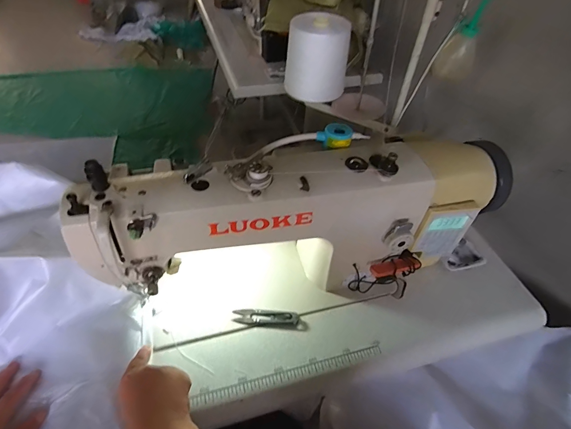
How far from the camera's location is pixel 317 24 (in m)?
0.75

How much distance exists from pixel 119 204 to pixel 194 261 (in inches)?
9.25

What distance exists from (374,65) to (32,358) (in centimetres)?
126.2

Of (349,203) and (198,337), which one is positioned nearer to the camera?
(349,203)

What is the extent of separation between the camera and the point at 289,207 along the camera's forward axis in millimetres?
404

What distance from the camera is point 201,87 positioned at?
251.8cm

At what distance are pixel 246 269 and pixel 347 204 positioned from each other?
0.777 ft

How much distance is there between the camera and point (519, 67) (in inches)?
32.76

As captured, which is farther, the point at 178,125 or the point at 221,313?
the point at 178,125

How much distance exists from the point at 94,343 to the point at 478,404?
0.74 metres

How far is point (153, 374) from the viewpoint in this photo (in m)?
0.39

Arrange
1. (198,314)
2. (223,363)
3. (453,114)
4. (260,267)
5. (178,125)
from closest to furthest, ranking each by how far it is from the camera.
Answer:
(223,363) → (198,314) → (260,267) → (453,114) → (178,125)

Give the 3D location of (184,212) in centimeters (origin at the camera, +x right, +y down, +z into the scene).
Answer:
(-11.3, -0.2, 37.5)

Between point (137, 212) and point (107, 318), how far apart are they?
0.756 ft

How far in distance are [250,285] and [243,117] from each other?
1.95 meters

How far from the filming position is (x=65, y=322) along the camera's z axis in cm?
47.8

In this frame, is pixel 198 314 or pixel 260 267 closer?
pixel 198 314

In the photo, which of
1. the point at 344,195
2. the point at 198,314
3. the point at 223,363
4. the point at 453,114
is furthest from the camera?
the point at 453,114

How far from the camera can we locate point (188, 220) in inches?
15.01

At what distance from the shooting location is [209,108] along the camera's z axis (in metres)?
2.55

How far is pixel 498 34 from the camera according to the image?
2.777 ft

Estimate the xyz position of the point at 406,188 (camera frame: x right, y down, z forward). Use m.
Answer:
(0.159, -0.033, 0.441)

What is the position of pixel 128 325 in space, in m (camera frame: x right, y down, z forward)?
(-0.233, 0.164, 0.498)
